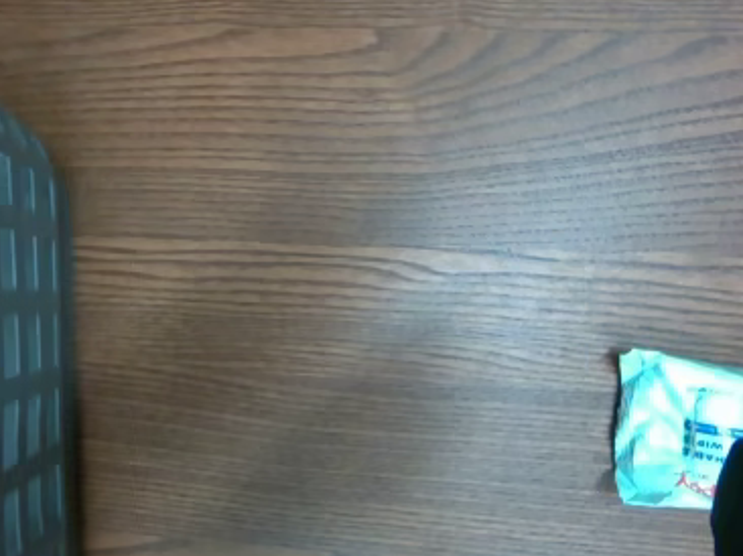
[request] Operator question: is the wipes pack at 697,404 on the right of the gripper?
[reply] yes
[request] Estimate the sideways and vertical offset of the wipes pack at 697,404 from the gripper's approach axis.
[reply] right by 177 mm, then down by 134 mm
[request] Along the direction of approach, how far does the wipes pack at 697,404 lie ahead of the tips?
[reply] 179 mm
